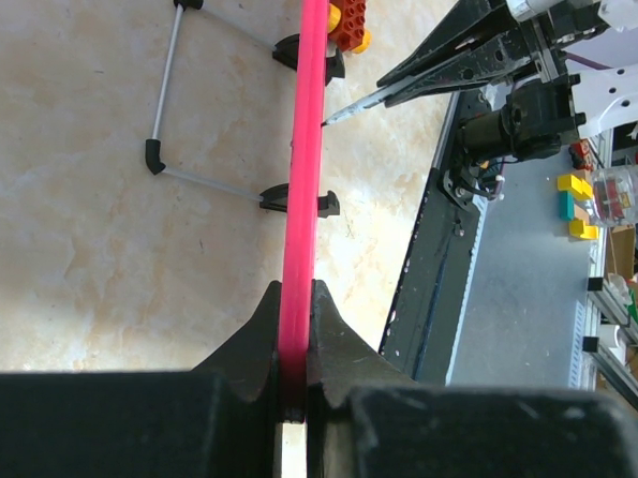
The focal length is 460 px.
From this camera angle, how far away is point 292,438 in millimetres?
400

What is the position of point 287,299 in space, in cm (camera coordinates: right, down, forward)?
(-0.7, 1.3, 9.9)

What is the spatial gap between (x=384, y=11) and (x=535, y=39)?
34.0 cm

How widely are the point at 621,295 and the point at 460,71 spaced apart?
0.86m

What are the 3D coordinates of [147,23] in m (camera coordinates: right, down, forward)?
(-0.133, -0.167, 0.346)

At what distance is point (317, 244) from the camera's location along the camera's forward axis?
1.469ft

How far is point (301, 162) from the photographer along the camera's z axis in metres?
0.10

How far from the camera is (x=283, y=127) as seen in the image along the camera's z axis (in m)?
0.43

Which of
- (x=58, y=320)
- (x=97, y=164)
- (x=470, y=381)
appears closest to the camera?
(x=58, y=320)

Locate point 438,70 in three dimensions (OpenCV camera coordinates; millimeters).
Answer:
(84, -120, 329)

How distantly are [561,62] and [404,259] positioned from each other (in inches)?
11.71

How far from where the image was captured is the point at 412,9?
0.61m

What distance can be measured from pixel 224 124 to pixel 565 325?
0.72 m

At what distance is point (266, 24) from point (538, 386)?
0.65m

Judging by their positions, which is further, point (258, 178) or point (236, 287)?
point (258, 178)

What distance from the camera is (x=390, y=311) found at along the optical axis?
0.51m

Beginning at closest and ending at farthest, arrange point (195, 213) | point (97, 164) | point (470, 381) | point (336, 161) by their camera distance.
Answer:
point (97, 164), point (195, 213), point (336, 161), point (470, 381)

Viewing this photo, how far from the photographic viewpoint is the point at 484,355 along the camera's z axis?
628 mm

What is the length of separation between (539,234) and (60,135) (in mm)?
742

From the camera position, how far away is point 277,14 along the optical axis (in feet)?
1.45

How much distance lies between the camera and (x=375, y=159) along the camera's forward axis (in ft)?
1.71

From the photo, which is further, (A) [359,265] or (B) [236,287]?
(A) [359,265]
